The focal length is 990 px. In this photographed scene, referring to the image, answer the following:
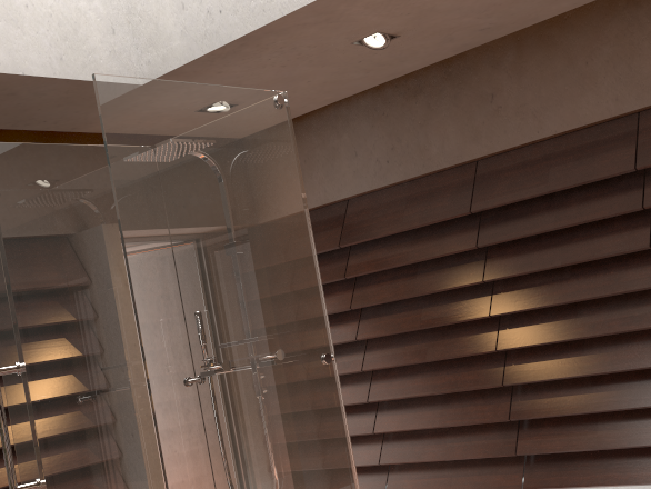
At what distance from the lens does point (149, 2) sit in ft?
15.2

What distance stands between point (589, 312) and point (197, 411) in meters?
2.32

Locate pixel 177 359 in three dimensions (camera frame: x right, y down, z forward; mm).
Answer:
(-503, 394, 3404)

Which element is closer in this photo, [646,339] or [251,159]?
[251,159]

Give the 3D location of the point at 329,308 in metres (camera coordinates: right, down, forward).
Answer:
(0.03, 0.39, 6.05)

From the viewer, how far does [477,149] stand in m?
5.33

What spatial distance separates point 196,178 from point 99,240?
90 centimetres

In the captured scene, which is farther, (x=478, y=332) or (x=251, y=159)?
(x=478, y=332)

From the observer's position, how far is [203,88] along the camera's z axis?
3739 mm

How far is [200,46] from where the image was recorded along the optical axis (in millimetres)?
4419

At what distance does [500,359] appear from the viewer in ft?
17.3

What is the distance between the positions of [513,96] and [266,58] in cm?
137

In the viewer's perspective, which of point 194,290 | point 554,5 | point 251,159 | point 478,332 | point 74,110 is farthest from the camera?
point 478,332

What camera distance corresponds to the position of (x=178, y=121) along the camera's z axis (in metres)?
3.62

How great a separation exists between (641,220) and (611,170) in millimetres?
284

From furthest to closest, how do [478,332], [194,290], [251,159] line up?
[478,332] → [251,159] → [194,290]

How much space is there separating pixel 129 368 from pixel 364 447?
6.89 ft

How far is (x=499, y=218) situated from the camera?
524 centimetres

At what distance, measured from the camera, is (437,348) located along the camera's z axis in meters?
5.53

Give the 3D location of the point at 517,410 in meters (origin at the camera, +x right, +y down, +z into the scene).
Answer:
(1.02, 0.89, 5.17)

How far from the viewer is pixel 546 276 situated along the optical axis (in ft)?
16.7

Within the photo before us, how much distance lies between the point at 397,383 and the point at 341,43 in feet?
6.98

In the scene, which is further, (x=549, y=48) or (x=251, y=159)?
(x=549, y=48)
